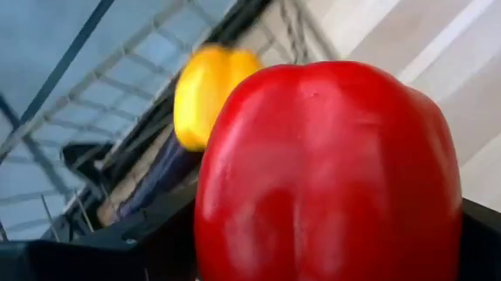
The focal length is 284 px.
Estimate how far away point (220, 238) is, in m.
0.068
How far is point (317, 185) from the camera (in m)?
0.063
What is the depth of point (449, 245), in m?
0.068
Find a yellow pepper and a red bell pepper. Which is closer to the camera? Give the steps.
Yellow pepper: pixel (205, 94), depth ≈ 19.6 cm
Red bell pepper: pixel (327, 177), depth ≈ 6.3 cm
Compare the depths: 6.3 < 19.6
Closer to the camera: red bell pepper
